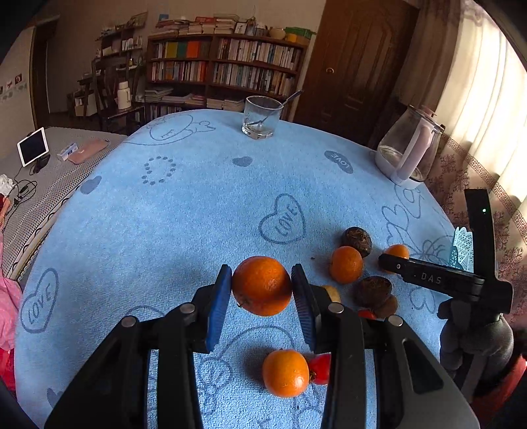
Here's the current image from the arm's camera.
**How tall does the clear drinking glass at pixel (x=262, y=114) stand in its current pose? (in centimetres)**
~6.5 cm

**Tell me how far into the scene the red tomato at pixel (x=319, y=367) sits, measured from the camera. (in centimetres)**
~12.2 cm

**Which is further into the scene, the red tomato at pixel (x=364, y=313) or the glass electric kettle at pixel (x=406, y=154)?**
The glass electric kettle

